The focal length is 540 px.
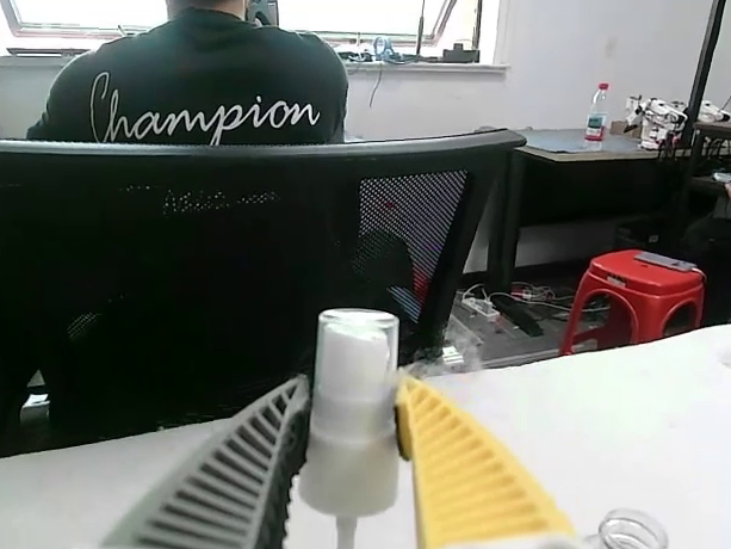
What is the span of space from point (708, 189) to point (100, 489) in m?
1.87

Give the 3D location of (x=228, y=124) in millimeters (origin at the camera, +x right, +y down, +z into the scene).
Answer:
(-165, -180, 653)

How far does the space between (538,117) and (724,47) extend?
0.89 m

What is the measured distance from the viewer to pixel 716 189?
1.67m

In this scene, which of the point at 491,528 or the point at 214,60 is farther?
the point at 214,60

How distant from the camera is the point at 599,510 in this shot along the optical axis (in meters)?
0.30

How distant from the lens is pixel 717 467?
1.071 ft

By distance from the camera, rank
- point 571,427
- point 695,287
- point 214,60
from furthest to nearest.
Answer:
point 695,287 → point 214,60 → point 571,427

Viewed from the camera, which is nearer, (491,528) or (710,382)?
(491,528)

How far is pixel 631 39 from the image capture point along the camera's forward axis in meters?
2.33

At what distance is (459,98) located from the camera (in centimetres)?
225.1

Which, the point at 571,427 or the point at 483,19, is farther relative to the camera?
the point at 483,19

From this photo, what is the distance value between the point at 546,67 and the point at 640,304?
1252 millimetres

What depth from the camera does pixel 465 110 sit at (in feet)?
7.47

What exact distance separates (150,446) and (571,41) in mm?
2381

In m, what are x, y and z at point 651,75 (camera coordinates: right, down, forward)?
(1.267, -0.879, 2.397)

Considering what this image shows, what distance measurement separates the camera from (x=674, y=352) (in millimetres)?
447

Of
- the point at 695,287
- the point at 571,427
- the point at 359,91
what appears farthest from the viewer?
the point at 359,91

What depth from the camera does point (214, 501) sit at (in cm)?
8.6

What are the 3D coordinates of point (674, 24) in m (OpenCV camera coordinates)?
(1.339, -1.083, 2.339)

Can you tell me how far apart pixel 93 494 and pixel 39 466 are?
7.1cm

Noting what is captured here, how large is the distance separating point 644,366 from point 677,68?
8.189 ft

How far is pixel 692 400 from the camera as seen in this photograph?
389 mm
